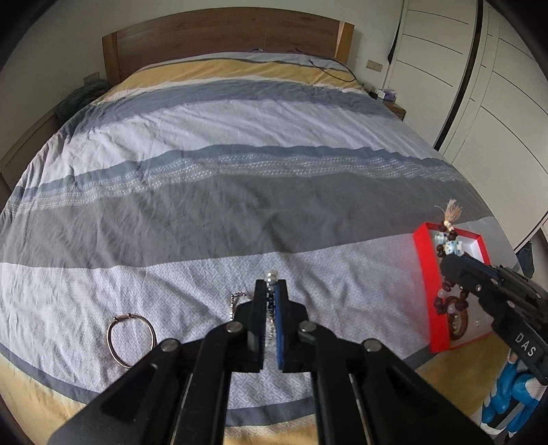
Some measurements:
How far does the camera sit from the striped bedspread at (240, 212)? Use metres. 0.300
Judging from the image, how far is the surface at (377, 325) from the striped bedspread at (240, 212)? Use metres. 0.242
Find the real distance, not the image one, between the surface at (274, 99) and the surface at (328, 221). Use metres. 0.565
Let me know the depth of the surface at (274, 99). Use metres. 0.641
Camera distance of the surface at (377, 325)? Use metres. 0.220
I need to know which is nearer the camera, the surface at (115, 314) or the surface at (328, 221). surface at (115, 314)
